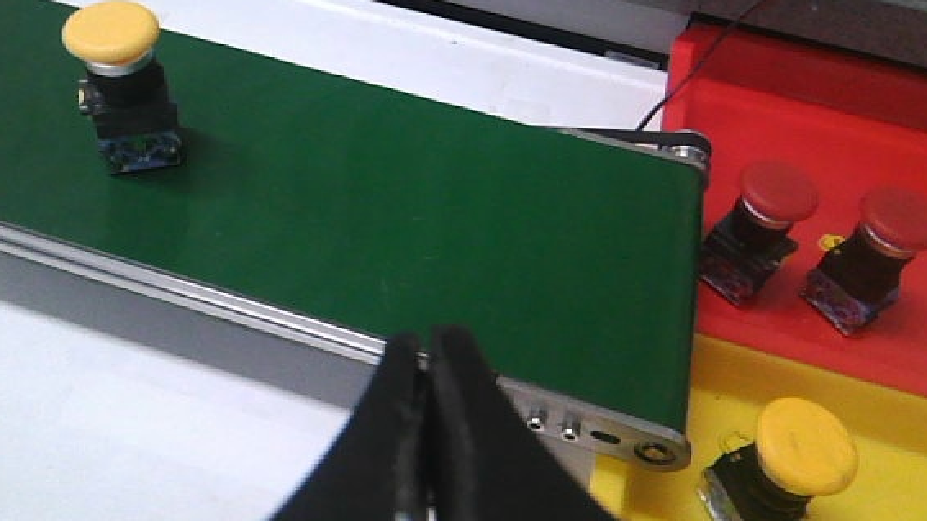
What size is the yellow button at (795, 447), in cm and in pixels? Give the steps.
Real size ≈ 3.6 cm
Endpoints: (757, 447), (854, 447)
Size in pixels = 854 - 757 = 97 px
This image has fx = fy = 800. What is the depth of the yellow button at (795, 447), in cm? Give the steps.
Distance = focal length · real size / size in pixels = 800 · 3.6 / 97 = 29.7 cm
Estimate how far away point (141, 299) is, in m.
0.415
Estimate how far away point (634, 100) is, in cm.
54.8
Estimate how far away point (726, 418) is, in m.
0.392
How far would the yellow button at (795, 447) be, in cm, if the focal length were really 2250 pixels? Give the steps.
Distance = focal length · real size / size in pixels = 2250 · 3.6 / 97 = 83.5 cm
